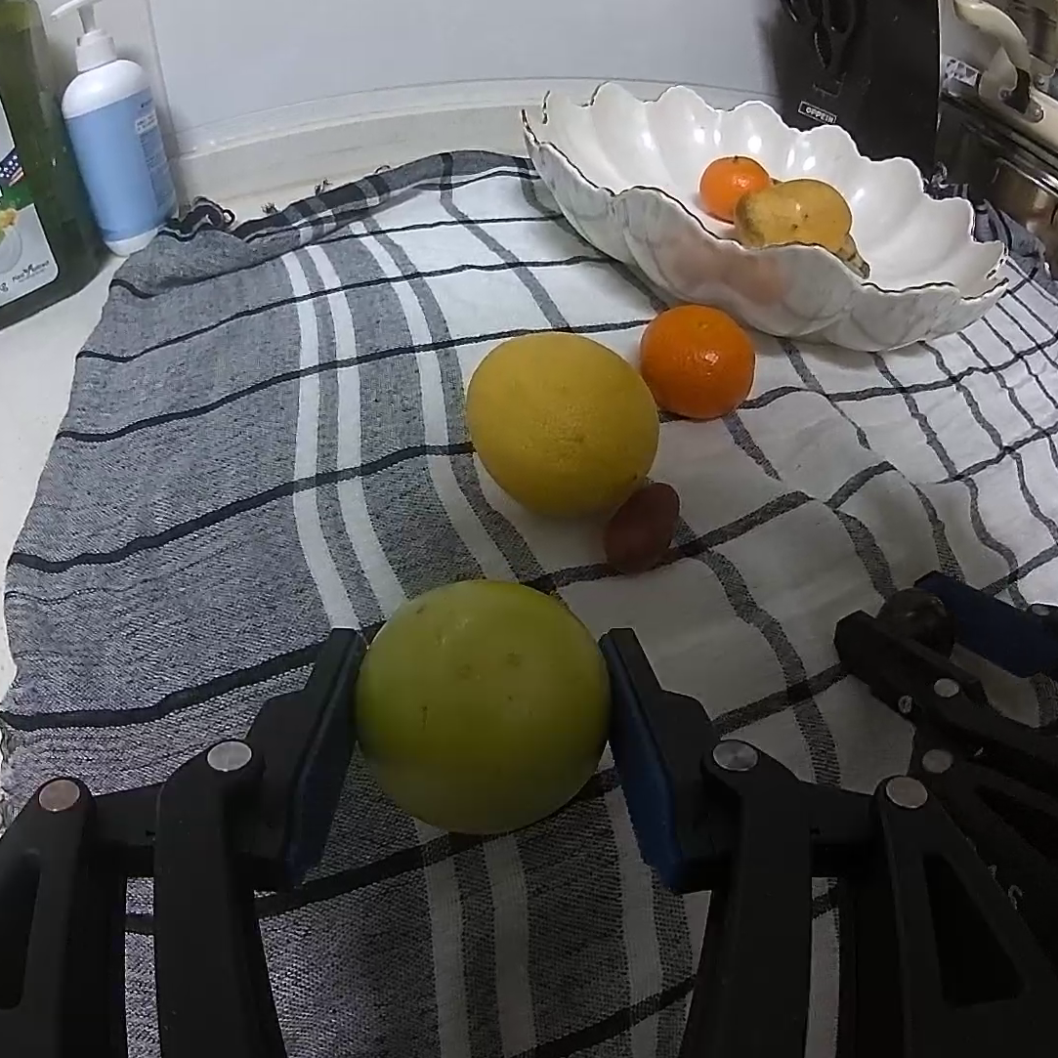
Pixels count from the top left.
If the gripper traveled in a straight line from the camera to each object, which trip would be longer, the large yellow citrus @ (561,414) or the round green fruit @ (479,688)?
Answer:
the large yellow citrus
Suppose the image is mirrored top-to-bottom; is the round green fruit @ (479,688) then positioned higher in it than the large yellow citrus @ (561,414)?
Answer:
yes
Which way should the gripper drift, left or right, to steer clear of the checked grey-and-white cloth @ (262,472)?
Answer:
right
